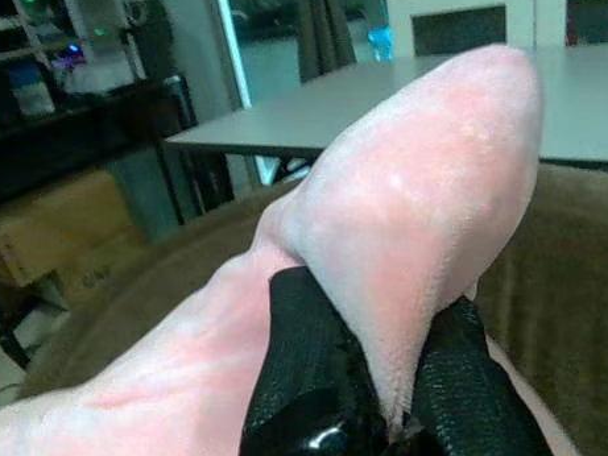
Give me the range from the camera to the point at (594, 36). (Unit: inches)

Roughly 41.4 inches

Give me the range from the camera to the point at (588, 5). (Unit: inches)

Roughly 40.9 inches

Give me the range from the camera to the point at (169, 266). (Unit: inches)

Roughly 24.7 inches

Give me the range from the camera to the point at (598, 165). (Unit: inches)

Roughly 21.3 inches

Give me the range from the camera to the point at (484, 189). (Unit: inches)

Roughly 2.8 inches

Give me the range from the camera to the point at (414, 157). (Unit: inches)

Roughly 2.9 inches

